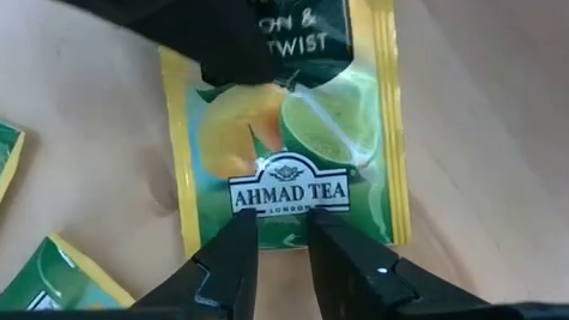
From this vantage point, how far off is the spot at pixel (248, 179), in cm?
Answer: 11 cm
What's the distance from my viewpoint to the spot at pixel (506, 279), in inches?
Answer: 4 in
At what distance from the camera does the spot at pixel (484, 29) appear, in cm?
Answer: 11 cm
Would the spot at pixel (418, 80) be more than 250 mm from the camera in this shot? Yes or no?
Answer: no
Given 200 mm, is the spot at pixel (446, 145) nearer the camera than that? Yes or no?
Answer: yes
